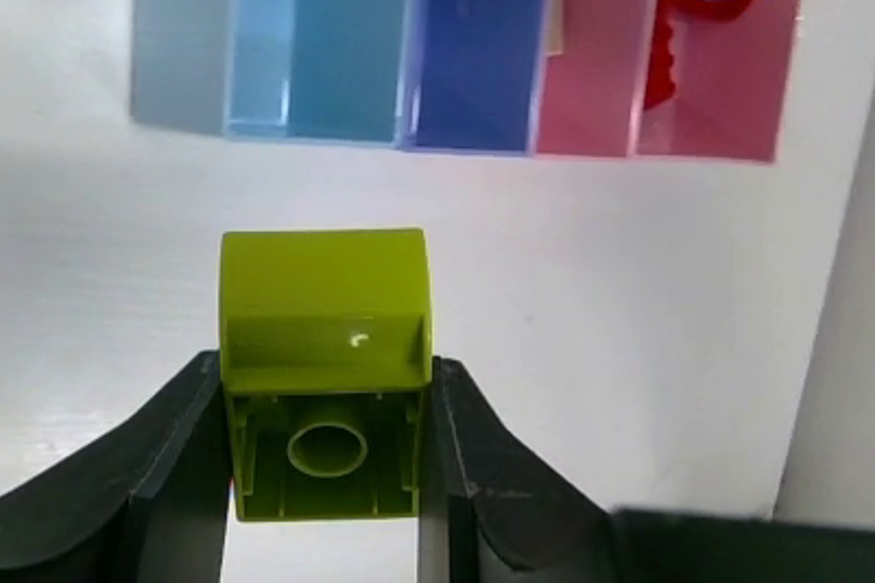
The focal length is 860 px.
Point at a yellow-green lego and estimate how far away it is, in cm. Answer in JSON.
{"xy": [326, 311], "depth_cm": 12.7}
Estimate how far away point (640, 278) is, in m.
0.565
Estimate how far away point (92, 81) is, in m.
0.309
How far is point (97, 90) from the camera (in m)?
0.311
